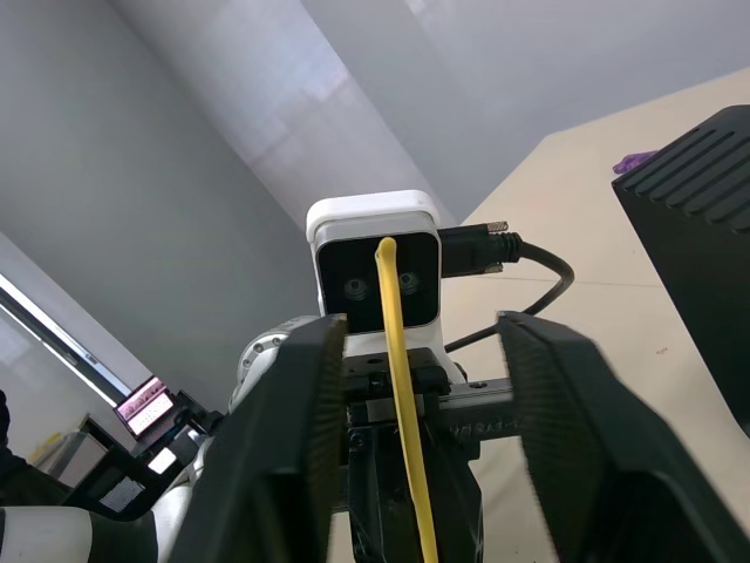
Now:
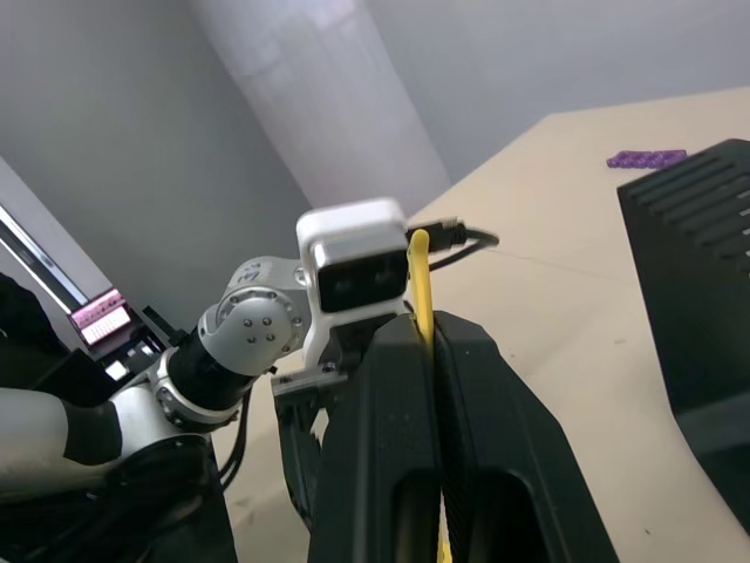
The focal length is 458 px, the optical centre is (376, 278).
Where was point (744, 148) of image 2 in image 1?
[742, 113]
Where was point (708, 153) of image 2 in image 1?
[703, 126]
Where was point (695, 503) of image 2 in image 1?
out of view
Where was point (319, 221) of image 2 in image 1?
moved
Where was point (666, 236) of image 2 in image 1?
[676, 223]
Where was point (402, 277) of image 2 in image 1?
moved
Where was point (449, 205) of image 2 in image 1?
hidden
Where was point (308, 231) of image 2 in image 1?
moved
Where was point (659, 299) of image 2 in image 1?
[687, 296]
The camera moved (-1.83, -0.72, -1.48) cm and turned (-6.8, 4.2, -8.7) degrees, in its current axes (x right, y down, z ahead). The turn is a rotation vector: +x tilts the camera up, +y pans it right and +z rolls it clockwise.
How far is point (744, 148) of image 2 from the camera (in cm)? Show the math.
In image 1: (742, 113)
Lens distortion: too large to triangulate
Depth ≈ 18.3 cm
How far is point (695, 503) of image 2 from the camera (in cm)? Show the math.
In image 1: out of view, so can't triangulate
Depth ≈ 23.9 cm
